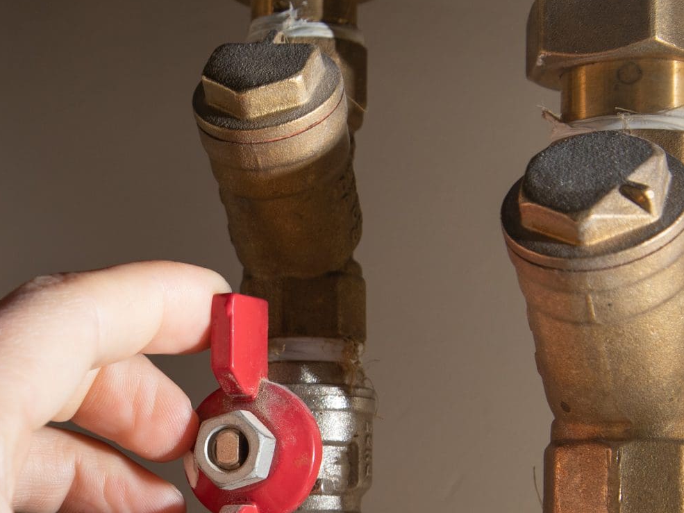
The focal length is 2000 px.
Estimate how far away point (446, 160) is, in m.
0.476
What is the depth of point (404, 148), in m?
0.480
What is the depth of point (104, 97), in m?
0.524
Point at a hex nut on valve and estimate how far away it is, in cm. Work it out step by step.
Pixel: (595, 189)
Opposite edges: (519, 203), (670, 176)
Apparent size = √((670 − 519)² + (203 − 176)²) = 153 px
Real size ≈ 2.6 cm
Depth = focal length × real size ÷ apparent size = 2000 × 2.6 ÷ 153 = 34.0 cm
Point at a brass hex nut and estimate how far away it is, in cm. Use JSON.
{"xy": [636, 25], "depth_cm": 38.1}
